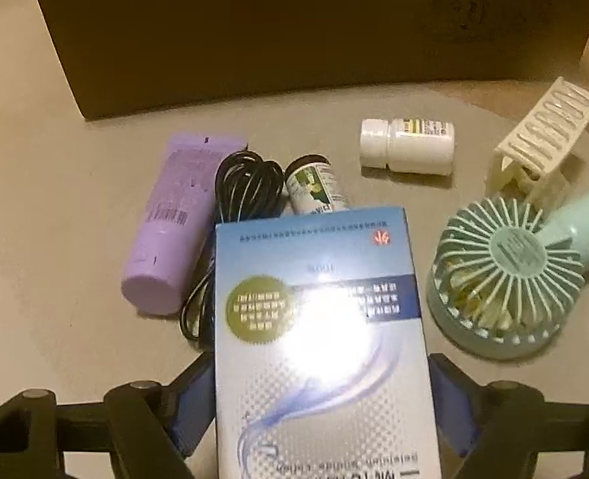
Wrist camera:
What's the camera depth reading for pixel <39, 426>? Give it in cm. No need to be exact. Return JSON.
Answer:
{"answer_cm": 8}
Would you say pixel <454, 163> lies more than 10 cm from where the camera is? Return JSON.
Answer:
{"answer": true}
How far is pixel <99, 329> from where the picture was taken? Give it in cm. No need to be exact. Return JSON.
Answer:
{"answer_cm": 21}
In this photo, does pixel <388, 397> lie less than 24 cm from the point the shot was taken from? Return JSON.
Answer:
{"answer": true}
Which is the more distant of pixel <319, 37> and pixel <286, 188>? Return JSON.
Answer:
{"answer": "pixel <319, 37>"}
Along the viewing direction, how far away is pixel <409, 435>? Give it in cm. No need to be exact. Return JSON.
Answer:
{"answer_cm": 11}
